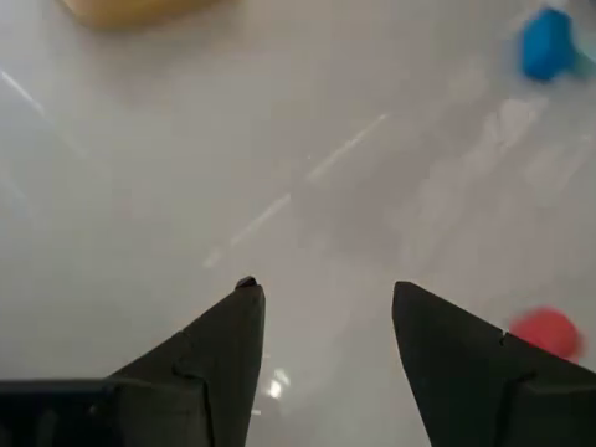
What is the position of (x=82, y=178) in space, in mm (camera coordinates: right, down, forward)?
(-122, -26, 225)

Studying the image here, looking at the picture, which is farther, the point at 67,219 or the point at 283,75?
the point at 283,75

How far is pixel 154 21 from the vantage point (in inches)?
10.95

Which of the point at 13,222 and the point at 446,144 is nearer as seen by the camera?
the point at 13,222

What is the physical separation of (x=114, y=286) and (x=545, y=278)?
0.291m

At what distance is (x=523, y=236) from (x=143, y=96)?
28.8 cm

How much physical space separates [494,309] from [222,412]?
0.254m

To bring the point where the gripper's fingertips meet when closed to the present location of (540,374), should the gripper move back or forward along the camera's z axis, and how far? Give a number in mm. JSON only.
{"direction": "back", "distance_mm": 50}

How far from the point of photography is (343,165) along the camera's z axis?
28.0cm

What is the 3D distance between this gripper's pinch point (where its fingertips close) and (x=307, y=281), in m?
0.133

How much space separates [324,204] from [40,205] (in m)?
0.164

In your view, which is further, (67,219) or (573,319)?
(573,319)

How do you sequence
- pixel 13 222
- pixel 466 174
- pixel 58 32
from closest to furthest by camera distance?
pixel 13 222 < pixel 58 32 < pixel 466 174

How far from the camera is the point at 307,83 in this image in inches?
11.72

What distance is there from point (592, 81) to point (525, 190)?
7.18 inches

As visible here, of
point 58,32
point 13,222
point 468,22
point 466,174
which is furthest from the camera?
point 468,22

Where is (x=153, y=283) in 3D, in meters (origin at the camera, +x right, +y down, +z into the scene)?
(-0.078, 0.032, 0.215)

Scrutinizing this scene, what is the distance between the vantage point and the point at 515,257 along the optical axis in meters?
0.294

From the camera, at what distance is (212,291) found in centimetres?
22.3

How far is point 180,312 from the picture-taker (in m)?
0.214

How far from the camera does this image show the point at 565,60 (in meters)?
0.358

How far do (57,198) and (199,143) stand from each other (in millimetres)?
86

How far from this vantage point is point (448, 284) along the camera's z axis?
0.882ft

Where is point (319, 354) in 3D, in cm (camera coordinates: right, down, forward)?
(1.2, 7.4, 22.7)

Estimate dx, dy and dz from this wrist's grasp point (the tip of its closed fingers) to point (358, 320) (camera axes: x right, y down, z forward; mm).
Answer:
(27, 38, 132)

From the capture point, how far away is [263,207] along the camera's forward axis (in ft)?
0.822

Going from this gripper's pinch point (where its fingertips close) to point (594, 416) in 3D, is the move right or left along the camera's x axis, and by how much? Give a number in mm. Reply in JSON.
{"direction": "right", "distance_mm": 24}
